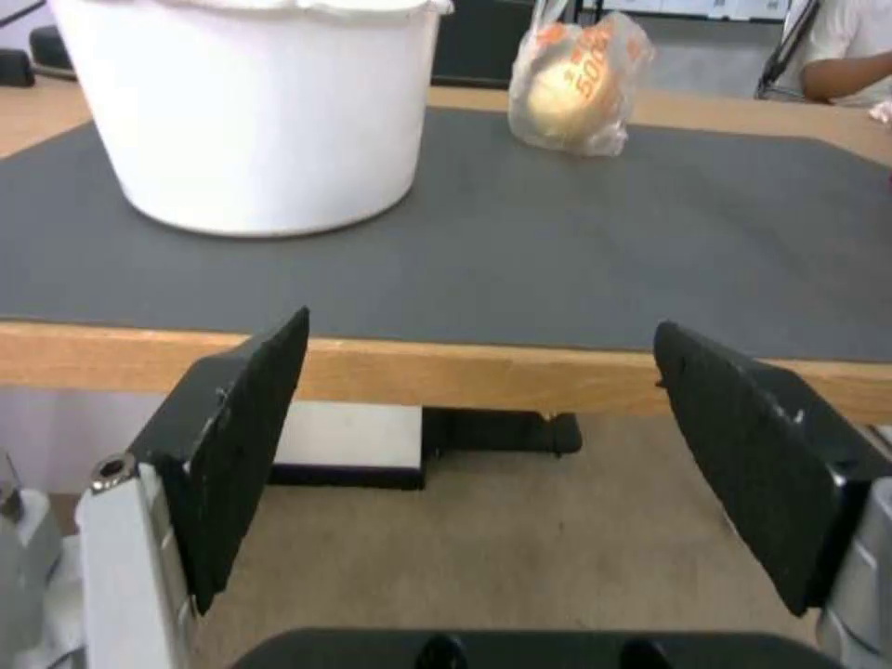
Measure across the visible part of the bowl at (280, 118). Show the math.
Physical size ≈ 19.0 cm
Opposite edges: (93, 118), (424, 118)
Apparent size = 424 - 93 = 331 px
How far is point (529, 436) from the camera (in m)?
1.29
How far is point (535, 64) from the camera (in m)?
0.41
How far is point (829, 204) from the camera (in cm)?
39.7
